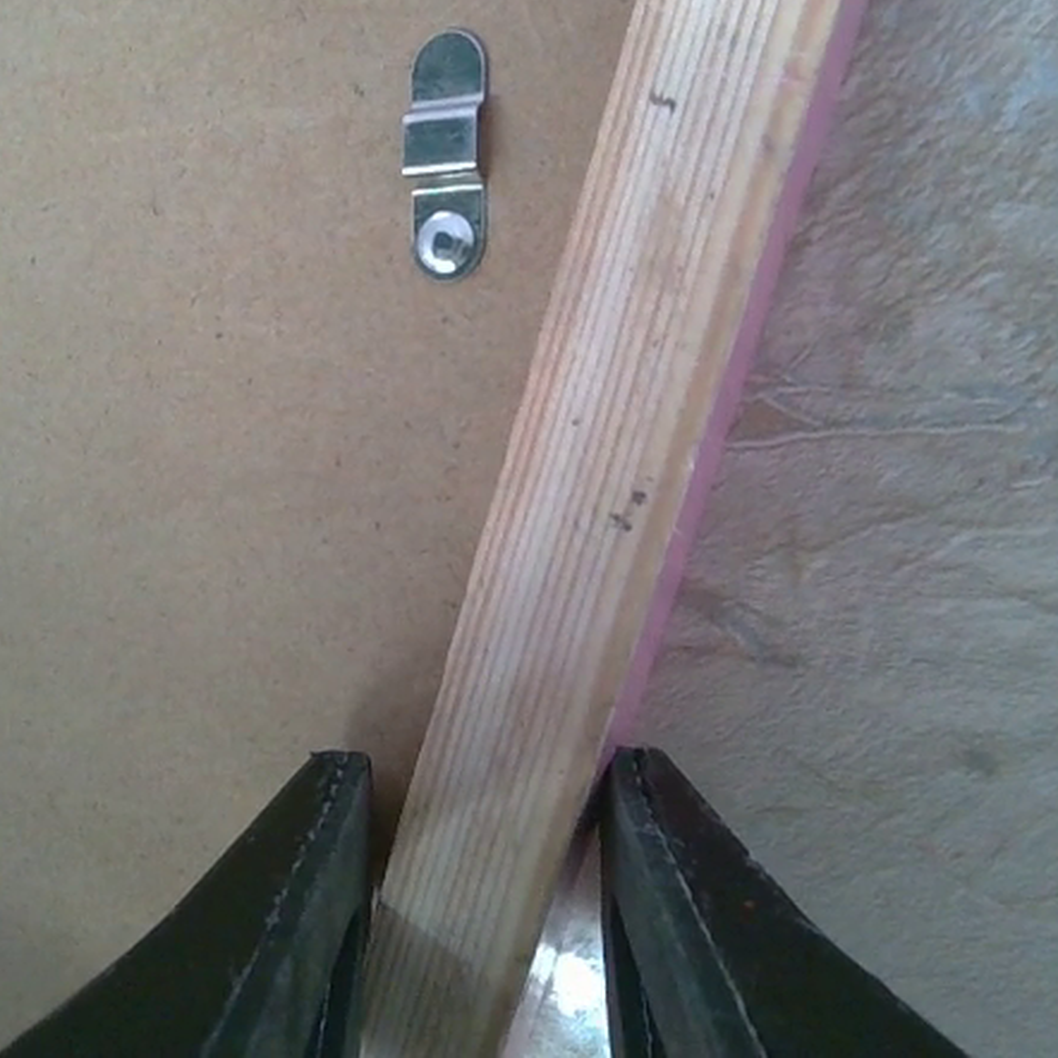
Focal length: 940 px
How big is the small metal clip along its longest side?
2.6 cm

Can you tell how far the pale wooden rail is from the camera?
8.2 cm

